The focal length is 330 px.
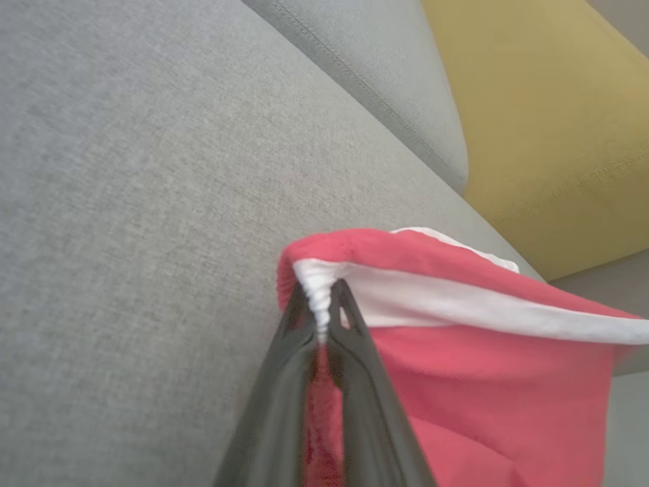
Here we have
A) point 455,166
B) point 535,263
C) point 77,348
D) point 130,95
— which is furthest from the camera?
point 535,263

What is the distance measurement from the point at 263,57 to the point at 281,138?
0.078m

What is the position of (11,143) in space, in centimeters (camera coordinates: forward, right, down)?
(9.9, -9.8, -3.1)

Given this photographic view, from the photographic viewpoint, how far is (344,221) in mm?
196

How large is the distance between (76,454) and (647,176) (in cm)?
74.0

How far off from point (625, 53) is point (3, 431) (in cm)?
92.0

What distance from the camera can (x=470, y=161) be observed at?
0.712 m

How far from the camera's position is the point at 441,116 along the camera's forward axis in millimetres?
583

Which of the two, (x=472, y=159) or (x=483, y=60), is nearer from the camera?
(x=472, y=159)

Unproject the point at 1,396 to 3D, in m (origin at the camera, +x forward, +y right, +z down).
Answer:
(0.075, -0.080, 0.038)

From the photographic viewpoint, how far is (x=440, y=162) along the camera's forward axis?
0.573 metres

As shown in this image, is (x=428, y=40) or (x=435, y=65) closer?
(x=435, y=65)

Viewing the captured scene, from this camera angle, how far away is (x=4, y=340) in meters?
0.080

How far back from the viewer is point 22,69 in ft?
0.366

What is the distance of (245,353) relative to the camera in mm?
121

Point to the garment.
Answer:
[482,379]

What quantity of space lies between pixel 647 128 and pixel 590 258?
0.896ft

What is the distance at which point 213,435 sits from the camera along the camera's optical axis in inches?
4.07
